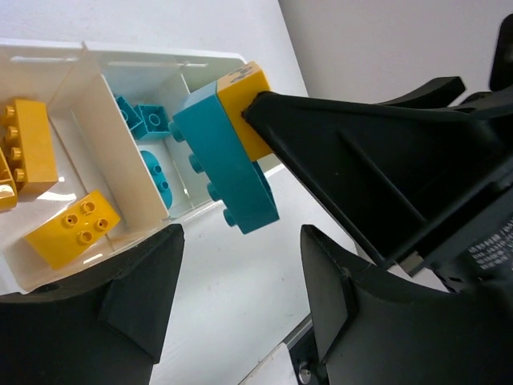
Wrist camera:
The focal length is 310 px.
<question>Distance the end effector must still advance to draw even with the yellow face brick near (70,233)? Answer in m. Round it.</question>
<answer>0.04 m</answer>
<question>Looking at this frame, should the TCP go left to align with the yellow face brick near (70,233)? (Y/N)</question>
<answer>Y</answer>
